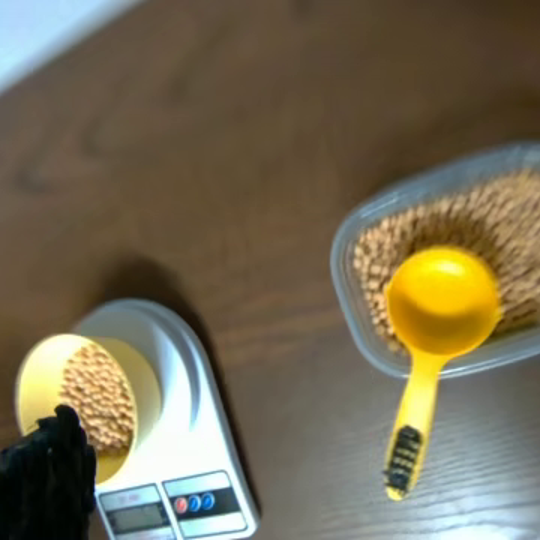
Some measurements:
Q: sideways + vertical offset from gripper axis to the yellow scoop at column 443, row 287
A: Shift 7.6 centimeters to the right and 6.3 centimeters down.
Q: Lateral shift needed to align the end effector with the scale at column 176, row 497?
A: About 12.3 centimeters to the left.
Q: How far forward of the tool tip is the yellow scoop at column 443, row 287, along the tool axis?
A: Approx. 19.3 centimeters.
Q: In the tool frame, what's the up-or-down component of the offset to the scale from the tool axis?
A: Roughly 28.3 centimeters down.
